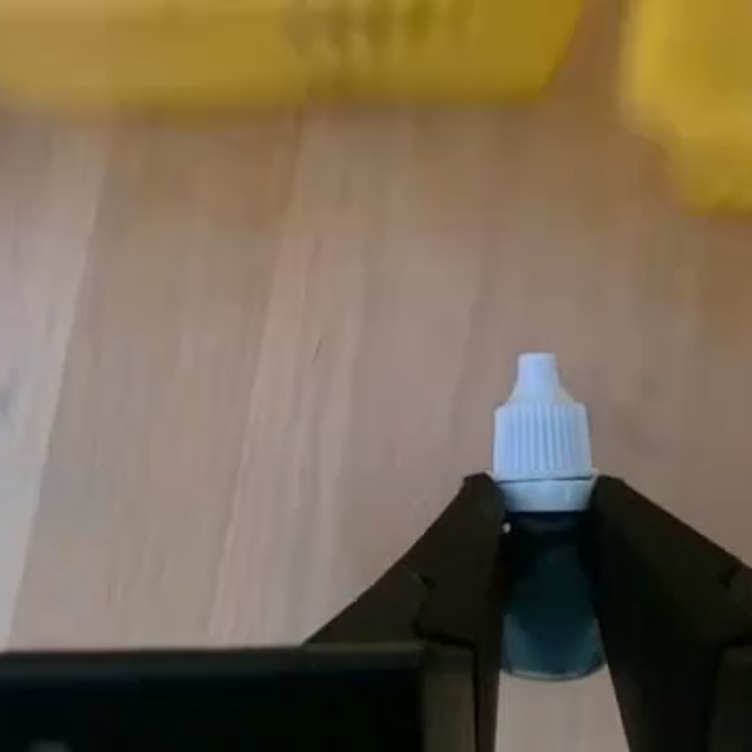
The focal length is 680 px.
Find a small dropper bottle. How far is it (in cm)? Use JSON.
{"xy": [542, 452], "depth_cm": 10.0}
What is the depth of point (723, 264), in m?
0.140
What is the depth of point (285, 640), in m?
0.145
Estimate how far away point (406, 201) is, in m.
0.150
